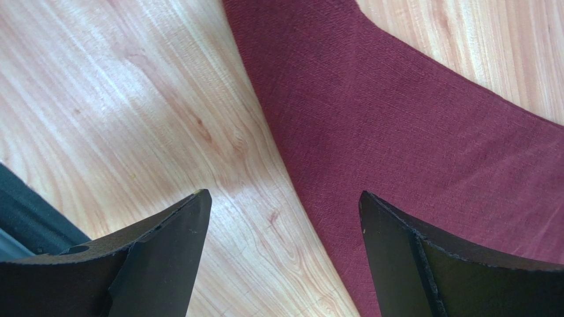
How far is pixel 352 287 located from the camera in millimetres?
229

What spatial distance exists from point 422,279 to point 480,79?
0.615ft

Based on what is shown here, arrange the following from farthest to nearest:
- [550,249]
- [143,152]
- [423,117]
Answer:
[550,249]
[423,117]
[143,152]

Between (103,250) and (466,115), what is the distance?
0.236 meters

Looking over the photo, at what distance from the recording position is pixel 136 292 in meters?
0.076

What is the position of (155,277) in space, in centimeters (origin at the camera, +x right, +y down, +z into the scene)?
(-4.0, 3.6, 8.7)

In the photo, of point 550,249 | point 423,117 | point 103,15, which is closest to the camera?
point 103,15

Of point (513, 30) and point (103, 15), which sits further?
point (513, 30)

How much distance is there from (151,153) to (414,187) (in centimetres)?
18.3

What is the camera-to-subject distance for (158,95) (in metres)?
0.144

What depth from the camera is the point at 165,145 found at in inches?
6.01

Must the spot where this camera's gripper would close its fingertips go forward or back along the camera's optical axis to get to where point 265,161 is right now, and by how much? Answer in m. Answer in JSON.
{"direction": "forward", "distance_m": 0.024}

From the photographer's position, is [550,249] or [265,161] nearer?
[265,161]

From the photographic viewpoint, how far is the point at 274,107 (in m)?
0.163

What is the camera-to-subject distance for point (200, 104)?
15.2 cm

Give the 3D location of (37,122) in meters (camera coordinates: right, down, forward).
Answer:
(-0.116, -0.018, 0.132)

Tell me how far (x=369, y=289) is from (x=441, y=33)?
20.0 centimetres

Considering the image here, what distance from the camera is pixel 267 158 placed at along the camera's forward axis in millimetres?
173

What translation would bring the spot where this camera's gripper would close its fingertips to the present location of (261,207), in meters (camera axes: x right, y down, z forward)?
(-0.015, 0.010, 0.033)

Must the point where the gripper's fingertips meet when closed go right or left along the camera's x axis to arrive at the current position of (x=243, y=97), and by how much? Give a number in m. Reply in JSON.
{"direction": "left", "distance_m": 0.023}

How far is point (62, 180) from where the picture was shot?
0.143 m

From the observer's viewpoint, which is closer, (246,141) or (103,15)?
(103,15)

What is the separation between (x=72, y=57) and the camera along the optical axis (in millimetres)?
128

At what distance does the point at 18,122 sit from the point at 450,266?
17.9 centimetres

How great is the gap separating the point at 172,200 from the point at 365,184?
0.127 metres

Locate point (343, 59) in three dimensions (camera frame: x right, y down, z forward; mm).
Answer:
(34, -60, 168)

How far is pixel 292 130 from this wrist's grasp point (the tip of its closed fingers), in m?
0.043
